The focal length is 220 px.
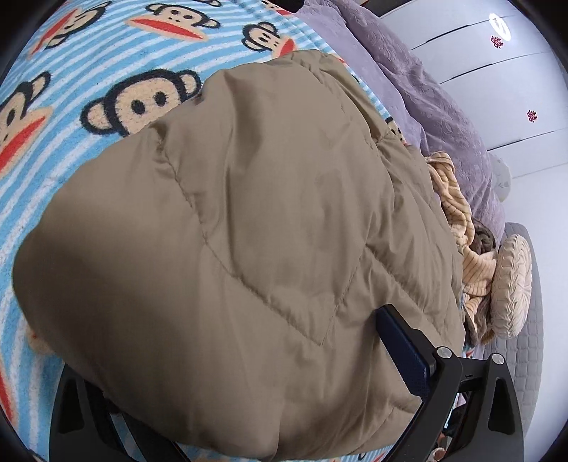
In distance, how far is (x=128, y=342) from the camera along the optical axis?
0.052 m

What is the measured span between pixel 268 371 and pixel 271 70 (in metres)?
0.142

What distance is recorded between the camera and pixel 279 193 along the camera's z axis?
83 mm

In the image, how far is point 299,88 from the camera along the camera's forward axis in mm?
96

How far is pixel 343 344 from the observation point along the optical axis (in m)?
0.093

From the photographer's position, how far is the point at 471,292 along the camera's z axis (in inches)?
18.78

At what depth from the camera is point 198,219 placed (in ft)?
0.245

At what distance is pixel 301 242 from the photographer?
8.7 cm

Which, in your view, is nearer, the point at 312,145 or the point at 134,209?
the point at 134,209

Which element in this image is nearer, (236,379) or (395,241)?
(236,379)

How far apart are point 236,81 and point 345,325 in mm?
129

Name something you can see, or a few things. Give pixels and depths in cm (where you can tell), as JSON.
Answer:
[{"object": "tan quilted padded jacket", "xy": [270, 213], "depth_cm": 8.1}, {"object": "round pleated cushion", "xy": [511, 284]}, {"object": "crumpled beige striped fleece", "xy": [458, 220], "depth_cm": 46.4}, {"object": "purple bedspread", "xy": [426, 89], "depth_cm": 49.3}, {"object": "blue striped monkey-print blanket", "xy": [71, 107]}]

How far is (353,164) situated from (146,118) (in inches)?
4.66

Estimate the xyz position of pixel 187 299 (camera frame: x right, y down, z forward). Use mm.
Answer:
(-32, 18, 64)

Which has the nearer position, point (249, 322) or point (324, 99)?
point (249, 322)

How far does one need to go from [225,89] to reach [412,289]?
15.0cm

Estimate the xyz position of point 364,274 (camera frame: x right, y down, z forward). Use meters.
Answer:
(0.039, 0.016, 0.103)

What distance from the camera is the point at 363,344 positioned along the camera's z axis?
0.097 meters
